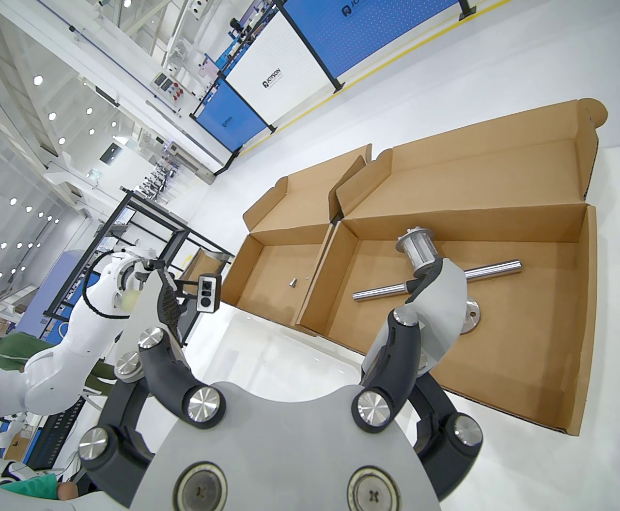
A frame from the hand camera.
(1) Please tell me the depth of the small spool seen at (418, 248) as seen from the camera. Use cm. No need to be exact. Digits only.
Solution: 34
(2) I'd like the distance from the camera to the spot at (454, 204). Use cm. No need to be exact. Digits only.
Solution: 32
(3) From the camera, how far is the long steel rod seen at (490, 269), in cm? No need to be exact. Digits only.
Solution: 29
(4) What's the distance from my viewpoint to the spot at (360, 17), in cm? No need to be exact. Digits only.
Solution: 223
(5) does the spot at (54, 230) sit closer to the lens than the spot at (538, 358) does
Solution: no
